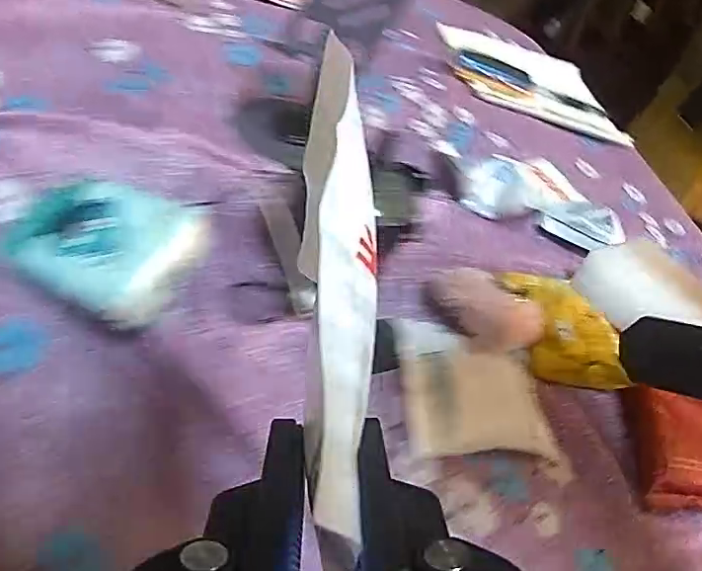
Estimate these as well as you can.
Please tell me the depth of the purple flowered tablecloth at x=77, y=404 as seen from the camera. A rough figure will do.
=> ~20 cm
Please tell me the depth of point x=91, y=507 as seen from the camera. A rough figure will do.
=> ~18 cm
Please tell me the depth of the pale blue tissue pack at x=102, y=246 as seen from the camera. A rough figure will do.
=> ~22 cm
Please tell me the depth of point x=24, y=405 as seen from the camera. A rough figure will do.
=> ~19 cm
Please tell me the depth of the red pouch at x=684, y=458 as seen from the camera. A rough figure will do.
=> ~27 cm
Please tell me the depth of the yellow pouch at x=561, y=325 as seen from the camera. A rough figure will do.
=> ~30 cm
